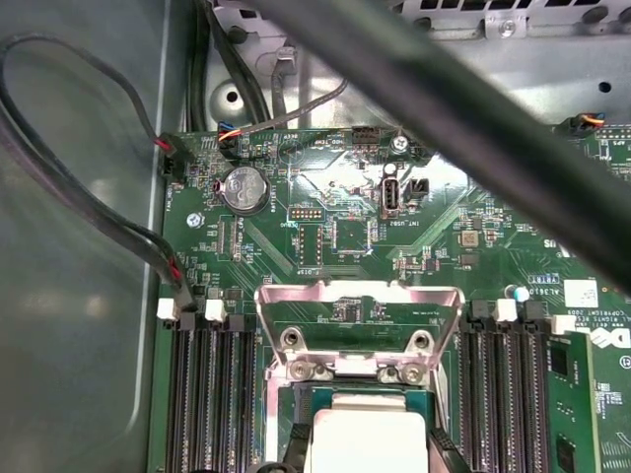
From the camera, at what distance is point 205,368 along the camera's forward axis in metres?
0.167

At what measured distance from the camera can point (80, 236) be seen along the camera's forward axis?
0.424ft

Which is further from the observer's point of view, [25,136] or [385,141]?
[385,141]

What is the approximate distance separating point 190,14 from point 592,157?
206mm

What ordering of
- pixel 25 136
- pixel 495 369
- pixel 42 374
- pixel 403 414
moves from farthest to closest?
1. pixel 495 369
2. pixel 403 414
3. pixel 42 374
4. pixel 25 136

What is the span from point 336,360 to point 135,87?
0.459 feet

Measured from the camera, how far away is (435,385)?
16.2cm

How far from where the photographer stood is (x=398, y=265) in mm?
170

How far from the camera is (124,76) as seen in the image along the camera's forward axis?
153 mm

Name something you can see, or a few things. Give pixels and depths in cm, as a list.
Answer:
- cpu cover (335, 345): 16.8 cm

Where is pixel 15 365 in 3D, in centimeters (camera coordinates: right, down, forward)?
(-8.1, 3.4, 10.5)

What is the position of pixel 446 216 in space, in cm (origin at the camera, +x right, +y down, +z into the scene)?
(5.7, -1.1, 17.1)

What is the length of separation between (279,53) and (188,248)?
0.108 m

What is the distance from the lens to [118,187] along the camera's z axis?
151 mm

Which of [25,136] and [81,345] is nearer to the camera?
[25,136]

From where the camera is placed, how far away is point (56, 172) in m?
0.099

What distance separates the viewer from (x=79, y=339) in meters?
0.130

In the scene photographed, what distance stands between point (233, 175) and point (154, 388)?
99 mm
